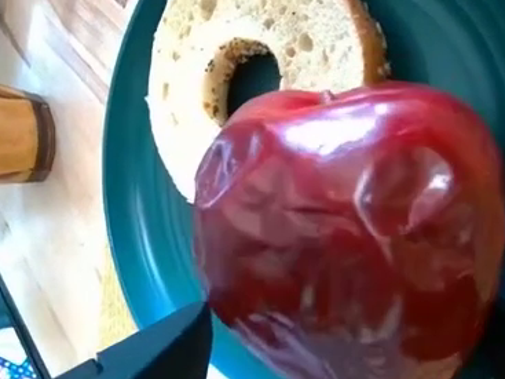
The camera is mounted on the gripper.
**Fingertips to the dark teal plate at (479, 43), what's the distance?**
The distance separating the dark teal plate from the fingertips is 84 mm.

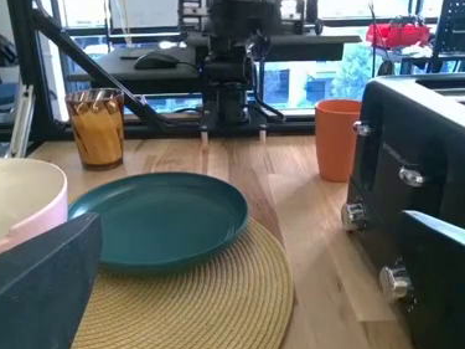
**Fingertips to the dark teal plate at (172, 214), what's the distance?**
The distance separating the dark teal plate from the fingertips is 374 mm.

